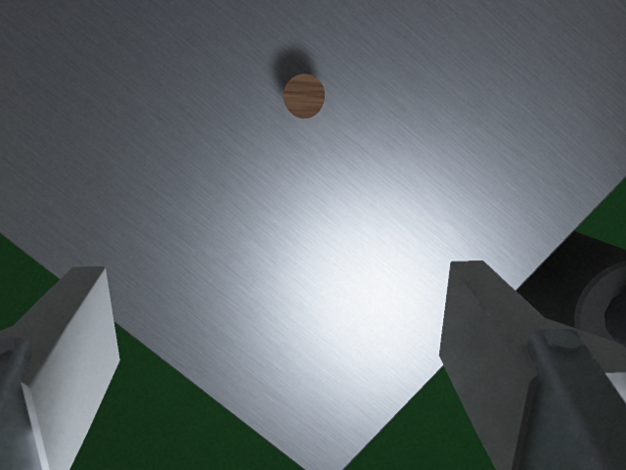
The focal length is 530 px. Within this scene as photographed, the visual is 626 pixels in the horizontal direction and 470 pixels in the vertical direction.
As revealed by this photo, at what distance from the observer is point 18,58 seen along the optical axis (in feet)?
1.335

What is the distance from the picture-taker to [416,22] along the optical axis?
40.5cm

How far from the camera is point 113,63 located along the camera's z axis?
1.340ft

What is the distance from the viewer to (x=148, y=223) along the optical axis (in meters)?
0.432

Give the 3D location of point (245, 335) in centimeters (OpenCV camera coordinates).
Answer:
(-5.8, 8.6, 45.1)

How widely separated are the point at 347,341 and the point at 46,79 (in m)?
0.326

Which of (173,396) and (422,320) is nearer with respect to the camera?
(422,320)

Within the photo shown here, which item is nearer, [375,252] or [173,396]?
[375,252]

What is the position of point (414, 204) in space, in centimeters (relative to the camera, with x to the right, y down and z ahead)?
(8.1, -2.5, 43.1)

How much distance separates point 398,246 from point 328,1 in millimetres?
197

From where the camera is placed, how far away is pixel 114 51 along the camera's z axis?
0.407 metres

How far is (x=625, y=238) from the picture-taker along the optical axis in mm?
1093

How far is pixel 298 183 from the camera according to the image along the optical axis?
427mm

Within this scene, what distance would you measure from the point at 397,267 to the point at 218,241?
14.9cm

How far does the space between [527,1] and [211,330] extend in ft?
1.169

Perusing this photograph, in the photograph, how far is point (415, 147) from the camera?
0.422m

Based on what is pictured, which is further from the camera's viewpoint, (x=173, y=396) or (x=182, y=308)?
(x=173, y=396)
